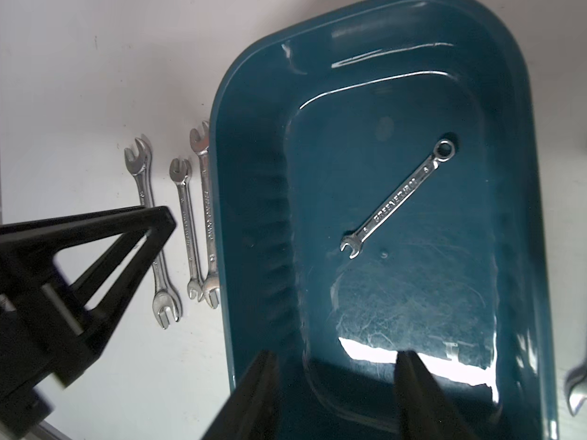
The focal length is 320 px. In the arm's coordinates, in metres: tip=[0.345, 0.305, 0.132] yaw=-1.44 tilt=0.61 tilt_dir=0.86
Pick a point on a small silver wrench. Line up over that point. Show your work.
Small silver wrench: at (198, 140)
Spot straight below the gripper: (410, 269)
Gap right in the picture ~ -0.184 m
Gap up in the picture ~ 0.085 m
Picture right, in the arm's axes = (cos(yaw), sin(yaw)) = (cos(-1.44), sin(-1.44)) = (0.130, -0.991)
Picture up, in the arm's axes = (-sin(yaw), cos(yaw)) = (0.991, 0.130)
Move = gap right * picture right + gap up * picture up = -0.184 * (0.130, -0.991) + 0.085 * (0.991, 0.130) = (0.060, 0.193) m
New position = tip + move = (0.345, 0.305) + (0.060, 0.193) = (0.405, 0.498) m
Distance to move = sqrt(0.060**2 + 0.193**2) = 0.202 m
Lined up before moving (within 0.02 m)? 0.202 >= 0.02, so no
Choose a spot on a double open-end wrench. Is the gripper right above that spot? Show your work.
Double open-end wrench: at (167, 303)
Spot straight below the gripper: (410, 269)
Gap right in the picture ~ -0.230 m
Gap up in the picture ~ -0.057 m
Picture right, in the arm's axes = (cos(yaw), sin(yaw)) = (cos(-1.44), sin(-1.44)) = (0.130, -0.991)
Picture up, in the arm's axes = (-sin(yaw), cos(yaw)) = (0.991, 0.130)
Move = gap right * picture right + gap up * picture up = -0.230 * (0.130, -0.991) + (-0.057) * (0.991, 0.130) = (-0.086, 0.221) m
New position = tip + move = (0.345, 0.305) + (-0.086, 0.221) = (0.259, 0.526) m
Distance to move = sqrt((-0.086)**2 + 0.221**2) = 0.237 m
Lined up (within 0.02 m)? 0.237 >= 0.02, so no
